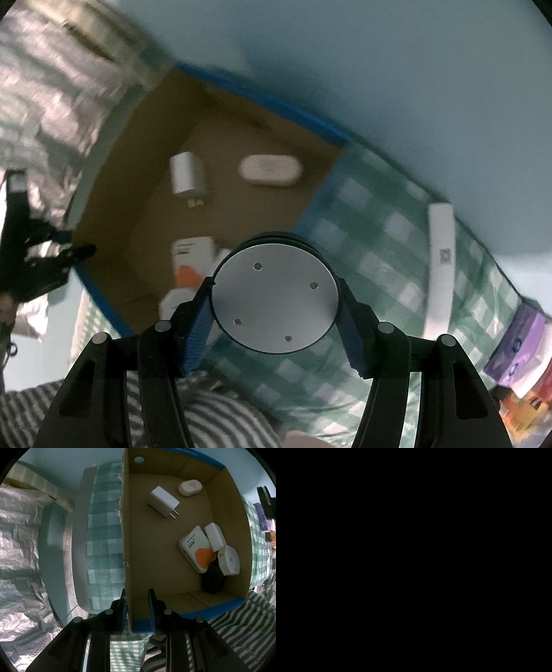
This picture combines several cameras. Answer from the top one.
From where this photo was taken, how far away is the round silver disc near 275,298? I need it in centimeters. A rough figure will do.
10 cm

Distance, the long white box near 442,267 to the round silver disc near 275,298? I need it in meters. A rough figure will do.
0.25 m

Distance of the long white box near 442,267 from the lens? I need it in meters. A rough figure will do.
0.24 m

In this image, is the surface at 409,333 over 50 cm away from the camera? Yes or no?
no

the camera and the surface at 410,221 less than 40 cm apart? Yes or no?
yes

